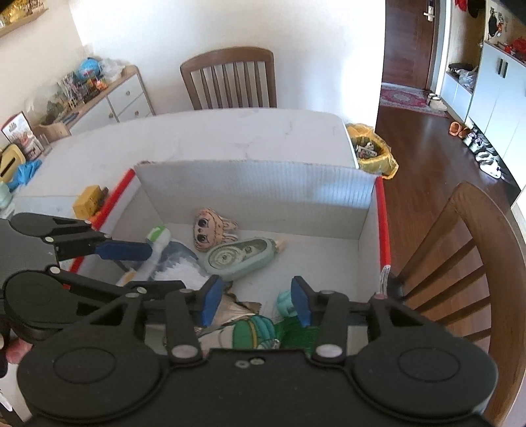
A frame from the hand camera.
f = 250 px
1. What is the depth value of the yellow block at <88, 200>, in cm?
approx. 36.1 cm
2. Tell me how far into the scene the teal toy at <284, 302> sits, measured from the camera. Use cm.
approx. 24.0 cm
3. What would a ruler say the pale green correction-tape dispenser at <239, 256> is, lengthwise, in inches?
approx. 3.3 in
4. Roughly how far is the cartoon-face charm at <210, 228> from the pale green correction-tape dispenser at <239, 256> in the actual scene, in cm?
approx. 5.0 cm
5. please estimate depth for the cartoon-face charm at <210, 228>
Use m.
approx. 0.288 m
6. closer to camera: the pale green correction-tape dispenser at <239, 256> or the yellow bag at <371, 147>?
the pale green correction-tape dispenser
